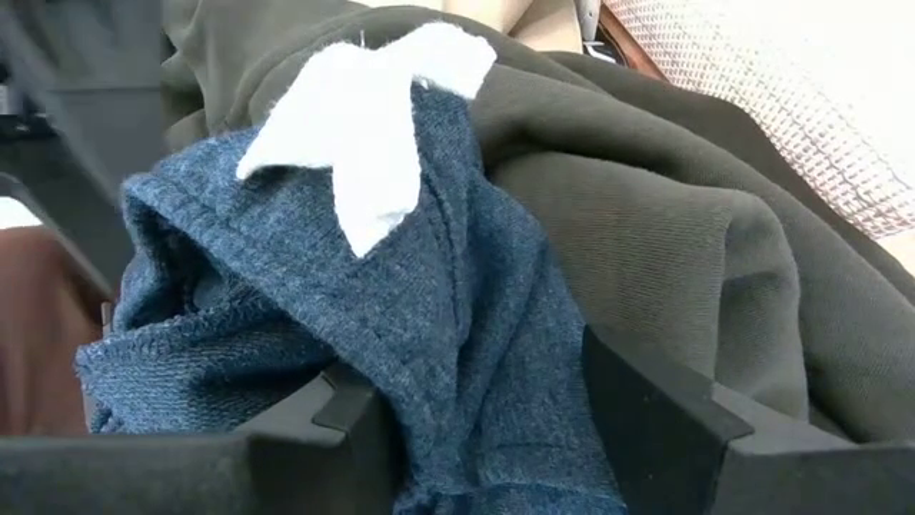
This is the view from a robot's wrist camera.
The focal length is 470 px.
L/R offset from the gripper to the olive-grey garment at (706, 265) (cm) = right: 4.9
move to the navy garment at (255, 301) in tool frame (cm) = left: 4.9, up: 1.8, back: 1.8
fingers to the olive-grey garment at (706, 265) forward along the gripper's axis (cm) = 0.7
